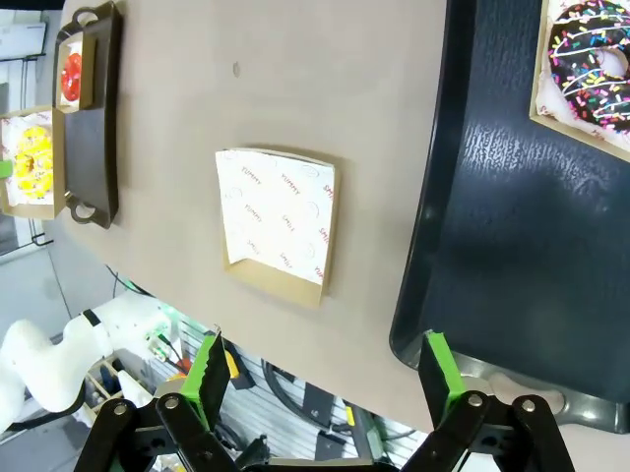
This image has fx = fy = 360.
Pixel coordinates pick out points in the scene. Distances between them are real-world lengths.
(1) Between the spot at (465, 332) and the spot at (277, 333), what's the distance? Tell me briefly.
Solution: approx 22.9 cm
(2) From where this photo was taken, how far away is the spot at (255, 53)? Tell me briefly.
Solution: Around 33.4 cm.
(3) How far does the spot at (512, 160) lie from the point of view of this shot? Tell me briefly.
Solution: Depth: 24.1 cm.
(4) Where along the depth axis is the spot at (211, 138), counting from the camera? Tell me briefly.
Solution: Roughly 39.7 cm from the viewpoint.
(5) How far does the camera sit from the spot at (562, 418)? Tell me briefly.
Solution: I'd estimate 25.5 cm.
(6) I'm trying to tell which is farther from the camera, the spot at (277, 333) or the spot at (465, 332). Tell me briefly.
Solution: I'd go with the spot at (277, 333).
